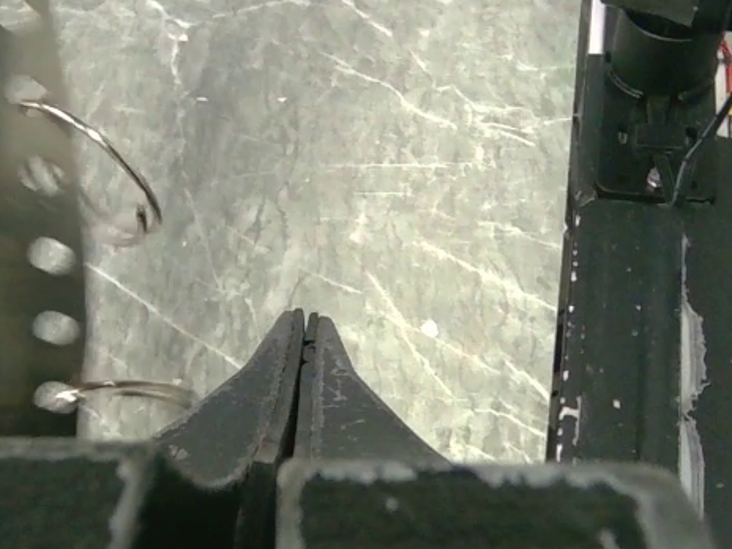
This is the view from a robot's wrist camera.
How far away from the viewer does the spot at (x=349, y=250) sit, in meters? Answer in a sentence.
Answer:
The spot at (x=349, y=250) appears at a camera distance of 0.446 m.
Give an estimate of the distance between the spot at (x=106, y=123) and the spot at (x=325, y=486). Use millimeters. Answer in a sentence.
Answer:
Measured point to point, the spot at (x=106, y=123) and the spot at (x=325, y=486) are 556 mm apart.
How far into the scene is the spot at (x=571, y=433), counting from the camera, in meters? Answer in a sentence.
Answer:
The camera sees the spot at (x=571, y=433) at a depth of 0.375 m.
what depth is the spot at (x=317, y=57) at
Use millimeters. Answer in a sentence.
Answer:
From where the picture was taken, the spot at (x=317, y=57) is about 525 mm away.
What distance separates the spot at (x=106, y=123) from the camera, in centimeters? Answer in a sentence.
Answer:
The camera sees the spot at (x=106, y=123) at a depth of 53.3 cm.
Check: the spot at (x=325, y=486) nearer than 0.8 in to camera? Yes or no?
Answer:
No.
